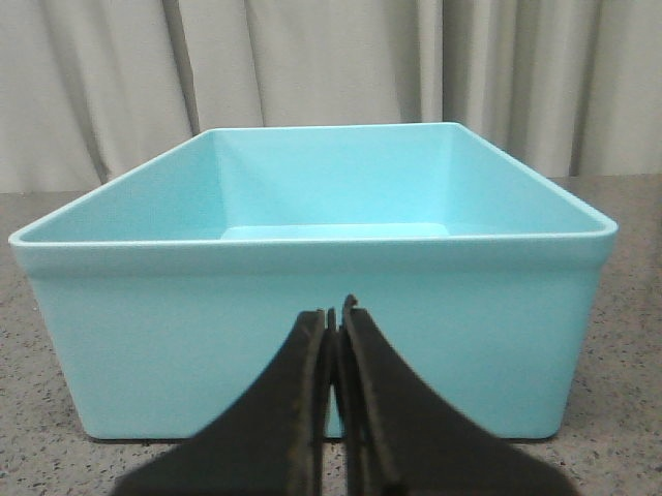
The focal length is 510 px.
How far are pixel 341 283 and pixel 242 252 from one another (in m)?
0.040

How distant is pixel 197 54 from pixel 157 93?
0.072m

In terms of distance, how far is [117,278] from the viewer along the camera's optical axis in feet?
0.654

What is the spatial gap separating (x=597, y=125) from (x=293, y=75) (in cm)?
41.5

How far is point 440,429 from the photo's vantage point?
68mm

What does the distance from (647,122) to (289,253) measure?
0.656 m

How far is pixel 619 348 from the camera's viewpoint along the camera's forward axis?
29.4 cm

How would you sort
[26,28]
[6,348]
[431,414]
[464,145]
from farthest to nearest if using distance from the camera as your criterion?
1. [26,28]
2. [464,145]
3. [6,348]
4. [431,414]

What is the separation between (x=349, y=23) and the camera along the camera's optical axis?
0.622m

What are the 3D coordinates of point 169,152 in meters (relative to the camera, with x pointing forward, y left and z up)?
(0.385, 0.123, 0.055)

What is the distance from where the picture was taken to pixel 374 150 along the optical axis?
0.488 m

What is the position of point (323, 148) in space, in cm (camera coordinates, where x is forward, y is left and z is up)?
(48.9, 0.8, 7.4)

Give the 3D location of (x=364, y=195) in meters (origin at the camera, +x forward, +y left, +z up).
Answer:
(0.502, -0.032, 0.029)

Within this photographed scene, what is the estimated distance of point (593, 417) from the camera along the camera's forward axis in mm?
240

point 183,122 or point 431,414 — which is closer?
point 431,414

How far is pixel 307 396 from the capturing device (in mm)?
79

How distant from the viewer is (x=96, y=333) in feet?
0.693

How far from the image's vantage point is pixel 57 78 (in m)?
0.655

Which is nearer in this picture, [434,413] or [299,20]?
[434,413]

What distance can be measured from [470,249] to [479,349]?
0.153 ft

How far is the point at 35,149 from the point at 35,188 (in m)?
0.057

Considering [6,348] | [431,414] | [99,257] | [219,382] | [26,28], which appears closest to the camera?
[431,414]
